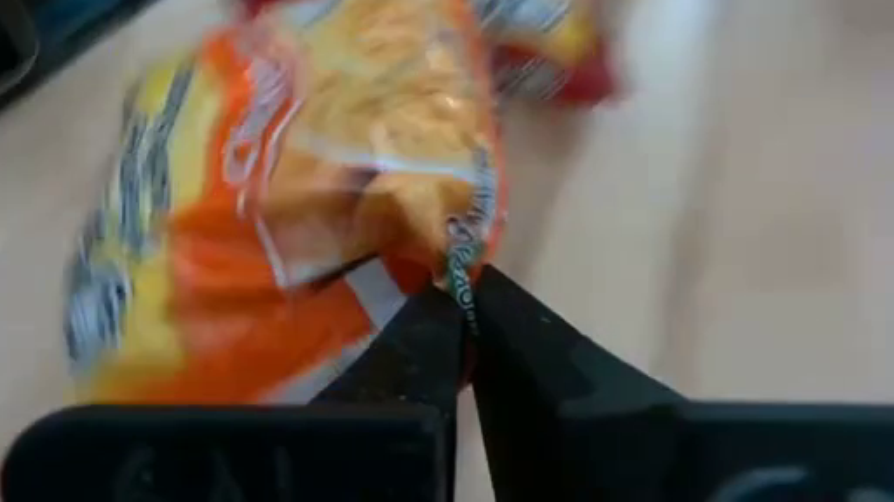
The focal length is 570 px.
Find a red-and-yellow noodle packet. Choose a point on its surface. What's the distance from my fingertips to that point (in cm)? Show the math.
Where the fingertips would meet: at (455, 289), depth ≈ 10.9 cm
Red-and-yellow noodle packet: at (311, 162), depth ≈ 10.0 cm
Ahead = object depth − fingertip depth = 10.0 − 10.9 = -0.9 cm
Right of the fingertips ≈ -2.6 cm
Down from the fingertips ≈ -2.4 cm
Straight-line distance = √(ahead² + right² + down²) = √((-0.9)² + (-2.6)² + (-2.4)²) = 3.7 cm
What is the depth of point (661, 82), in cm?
23.3
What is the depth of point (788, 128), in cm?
22.1
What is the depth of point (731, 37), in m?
0.26
